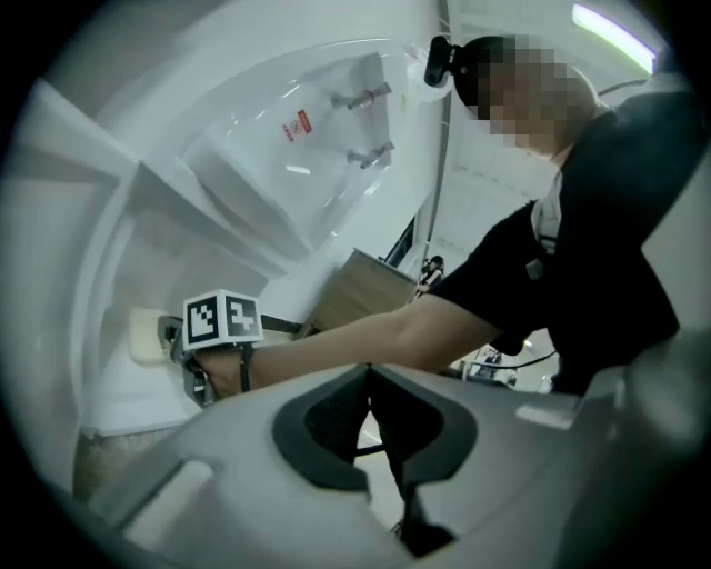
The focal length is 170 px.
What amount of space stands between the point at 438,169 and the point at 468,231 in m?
1.41

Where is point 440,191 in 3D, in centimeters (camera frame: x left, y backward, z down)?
(-123.8, -232.0, -144.2)

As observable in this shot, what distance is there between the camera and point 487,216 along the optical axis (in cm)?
228.0

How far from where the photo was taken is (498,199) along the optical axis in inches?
74.91

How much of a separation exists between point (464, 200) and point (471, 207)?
0.528 ft

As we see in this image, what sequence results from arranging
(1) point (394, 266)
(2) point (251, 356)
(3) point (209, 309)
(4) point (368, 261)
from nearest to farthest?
(3) point (209, 309) < (2) point (251, 356) < (4) point (368, 261) < (1) point (394, 266)

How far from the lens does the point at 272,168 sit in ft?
0.56

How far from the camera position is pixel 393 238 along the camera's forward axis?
1.88 meters

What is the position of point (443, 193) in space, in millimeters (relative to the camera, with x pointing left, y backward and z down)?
(-1299, -2333, -1416)

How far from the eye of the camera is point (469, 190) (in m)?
2.13

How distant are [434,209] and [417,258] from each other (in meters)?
1.37

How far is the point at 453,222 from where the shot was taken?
292.1 cm

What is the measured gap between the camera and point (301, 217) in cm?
25.3

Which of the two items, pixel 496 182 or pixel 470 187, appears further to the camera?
pixel 470 187

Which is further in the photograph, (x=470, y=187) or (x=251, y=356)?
(x=470, y=187)

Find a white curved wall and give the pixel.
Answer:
[121,268]

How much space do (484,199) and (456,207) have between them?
1.818 ft

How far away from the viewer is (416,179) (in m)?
1.60
